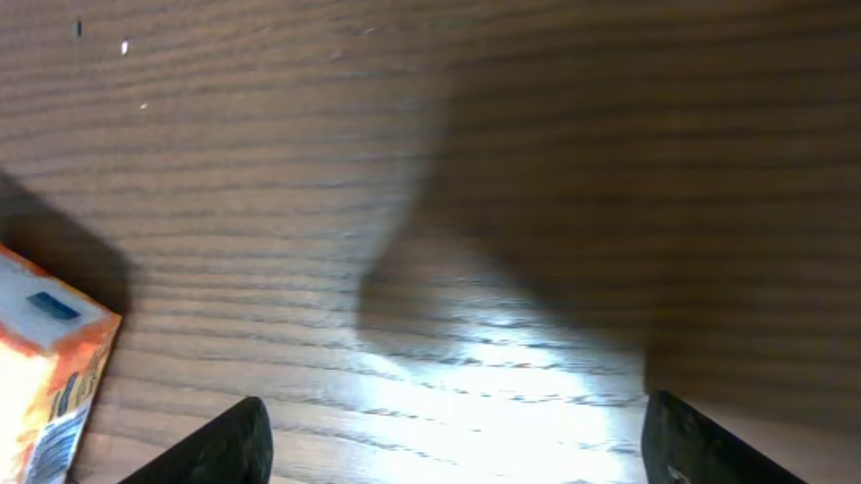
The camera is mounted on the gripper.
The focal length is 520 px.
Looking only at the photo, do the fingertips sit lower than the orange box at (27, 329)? Yes.
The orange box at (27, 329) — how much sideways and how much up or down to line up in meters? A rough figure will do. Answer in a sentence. Aiming the tool tip at the orange box at (27, 329) without moving forward requires 0.09 m left and 0.01 m up.
